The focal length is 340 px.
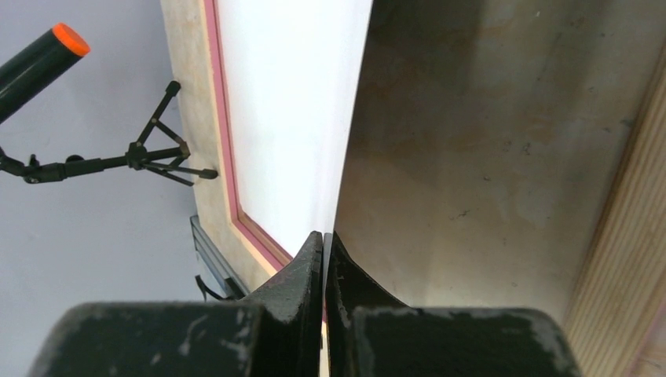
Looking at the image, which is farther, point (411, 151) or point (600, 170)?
point (411, 151)

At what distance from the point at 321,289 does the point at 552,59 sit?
0.328 feet

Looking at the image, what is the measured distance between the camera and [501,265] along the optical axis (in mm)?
135

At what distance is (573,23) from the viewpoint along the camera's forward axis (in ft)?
0.32

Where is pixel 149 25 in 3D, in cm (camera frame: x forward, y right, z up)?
(52.9, -28.9, 26.0)

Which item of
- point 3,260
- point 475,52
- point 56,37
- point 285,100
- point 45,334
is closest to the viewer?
point 475,52

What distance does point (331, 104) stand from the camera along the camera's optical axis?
200 millimetres

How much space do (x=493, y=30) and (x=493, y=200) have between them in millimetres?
62

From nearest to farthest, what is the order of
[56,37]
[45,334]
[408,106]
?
[408,106] < [56,37] < [45,334]

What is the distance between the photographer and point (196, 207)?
23.81 inches

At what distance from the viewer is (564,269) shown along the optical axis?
0.379 ft

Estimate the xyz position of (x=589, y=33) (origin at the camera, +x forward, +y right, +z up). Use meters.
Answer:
(0.095, 0.073, 0.045)

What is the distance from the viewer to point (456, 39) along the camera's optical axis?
128 mm

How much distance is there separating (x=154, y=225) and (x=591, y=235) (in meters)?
0.67

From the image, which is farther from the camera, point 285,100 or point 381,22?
point 285,100

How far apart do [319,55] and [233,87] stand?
153mm

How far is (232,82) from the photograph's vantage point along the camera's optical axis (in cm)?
31.9

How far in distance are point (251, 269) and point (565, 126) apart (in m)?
0.37

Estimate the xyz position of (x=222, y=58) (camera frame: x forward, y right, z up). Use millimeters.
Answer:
(323, -106, 126)

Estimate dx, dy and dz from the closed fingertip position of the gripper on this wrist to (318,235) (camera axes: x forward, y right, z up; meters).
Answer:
(-0.010, -0.002, 0.002)

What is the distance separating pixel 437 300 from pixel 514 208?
0.07 metres

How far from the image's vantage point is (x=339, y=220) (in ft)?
0.74

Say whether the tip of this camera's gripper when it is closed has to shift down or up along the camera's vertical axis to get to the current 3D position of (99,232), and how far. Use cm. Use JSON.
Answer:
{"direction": "down", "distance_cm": 5.2}

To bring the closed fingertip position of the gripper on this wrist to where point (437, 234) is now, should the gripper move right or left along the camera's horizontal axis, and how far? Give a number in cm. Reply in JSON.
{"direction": "right", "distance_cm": 5.3}

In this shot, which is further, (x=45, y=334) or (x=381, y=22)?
(x=45, y=334)

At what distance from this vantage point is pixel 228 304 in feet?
0.11

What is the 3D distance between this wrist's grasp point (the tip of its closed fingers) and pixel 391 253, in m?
0.06
